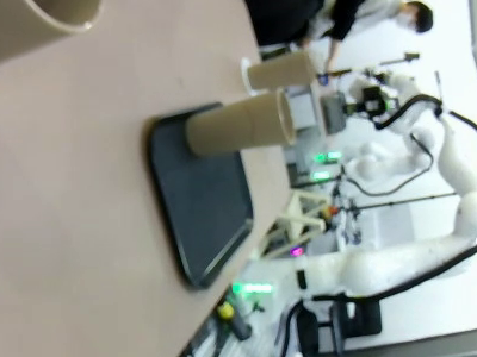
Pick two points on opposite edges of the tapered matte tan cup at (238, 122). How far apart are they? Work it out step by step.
Real size ~ 7.0 cm
Opposite edges: (236, 103), (242, 149)
Size in the image = sqrt((242 - 236)**2 + (149 - 103)**2) = 46 px
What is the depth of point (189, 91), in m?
0.706
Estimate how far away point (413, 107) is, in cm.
106.1
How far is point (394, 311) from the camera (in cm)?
390.5
